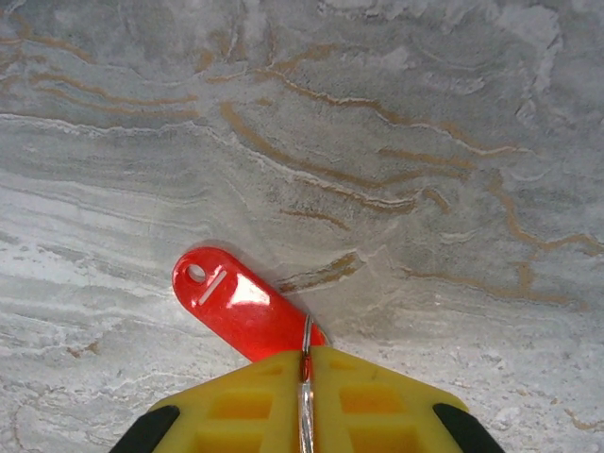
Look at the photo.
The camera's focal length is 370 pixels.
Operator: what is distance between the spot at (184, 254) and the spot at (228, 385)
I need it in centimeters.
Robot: ~4.0 cm
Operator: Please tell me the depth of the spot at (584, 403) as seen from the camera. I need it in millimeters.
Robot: ~103 mm
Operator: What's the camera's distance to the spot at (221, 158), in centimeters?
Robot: ~9.3 cm
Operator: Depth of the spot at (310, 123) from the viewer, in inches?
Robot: ~3.5 in
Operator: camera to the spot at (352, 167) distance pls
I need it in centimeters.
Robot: ~9.0 cm
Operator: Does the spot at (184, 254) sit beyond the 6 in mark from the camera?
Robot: no
